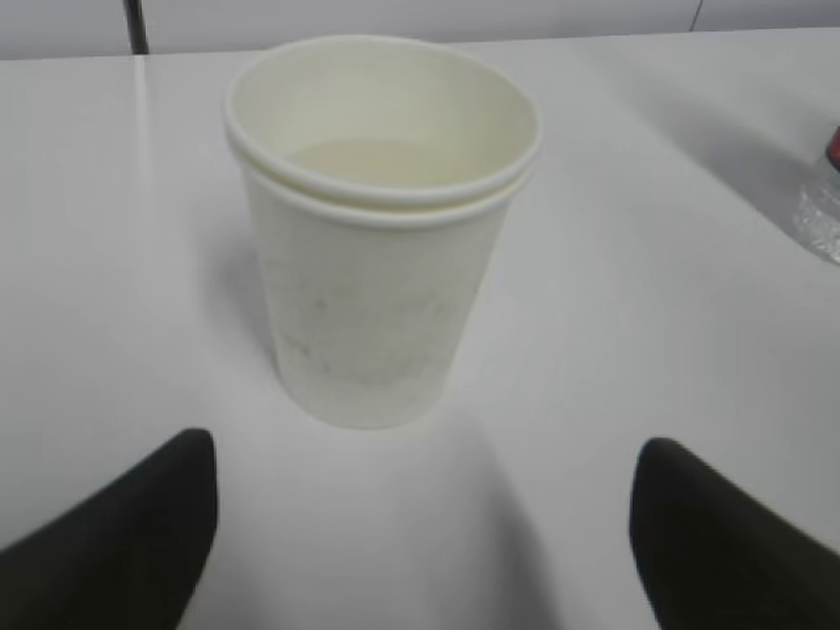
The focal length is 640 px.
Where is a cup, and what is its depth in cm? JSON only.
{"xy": [386, 151], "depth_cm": 17.6}
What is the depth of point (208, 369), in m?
0.186
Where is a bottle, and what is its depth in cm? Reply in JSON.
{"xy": [818, 215], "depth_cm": 26.8}
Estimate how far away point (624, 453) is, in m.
0.181
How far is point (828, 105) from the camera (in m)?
0.401
